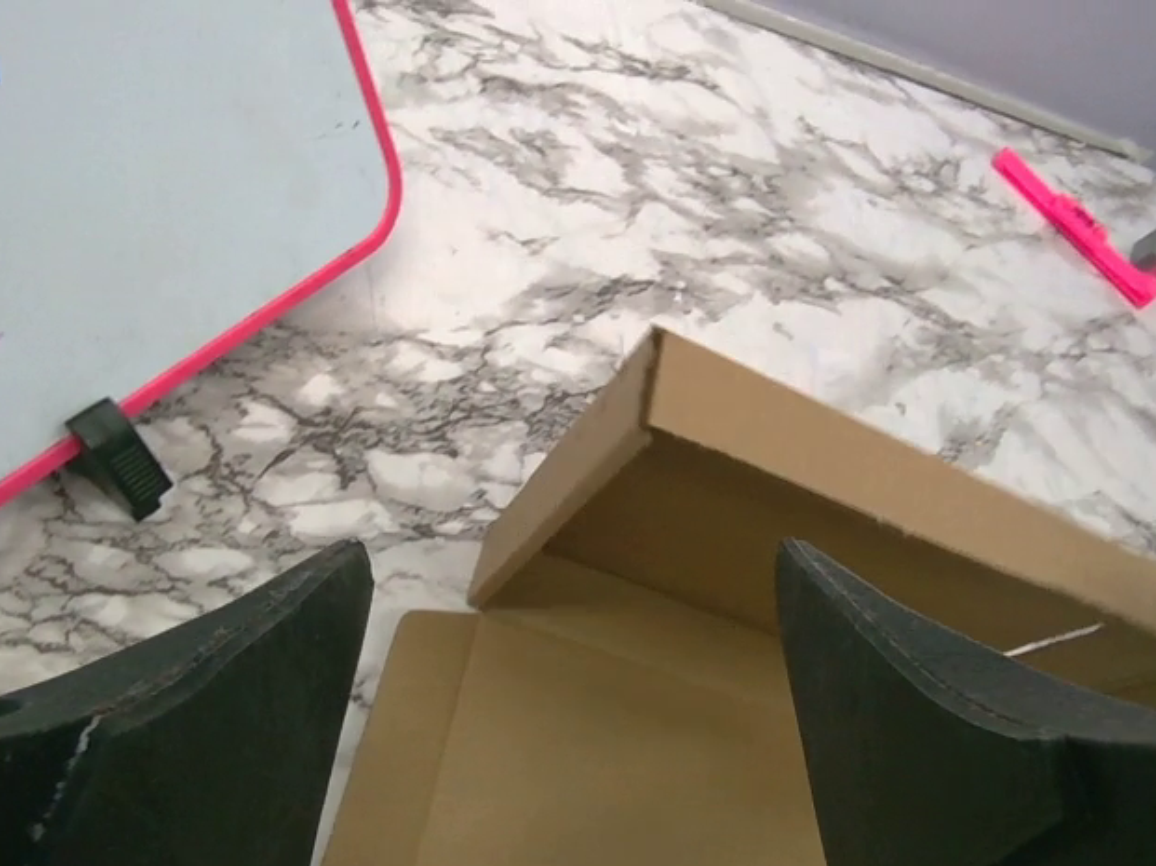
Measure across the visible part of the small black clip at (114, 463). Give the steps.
Physical size ≈ 1.8 cm
Opposite edges: (90, 480), (144, 443)
Size in the image = √((144 - 90)² + (480 - 443)²) = 65 px
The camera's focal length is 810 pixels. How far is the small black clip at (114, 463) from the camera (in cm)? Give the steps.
Depth = focal length · physical size / size in the image = 810 · 1.8 / 65 = 22.4 cm
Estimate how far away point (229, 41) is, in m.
0.228
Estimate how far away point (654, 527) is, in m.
0.268
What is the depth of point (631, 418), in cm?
18.4
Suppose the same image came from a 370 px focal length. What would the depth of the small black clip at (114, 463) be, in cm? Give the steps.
Depth = focal length · physical size / size in the image = 370 · 1.8 / 65 = 10.2 cm
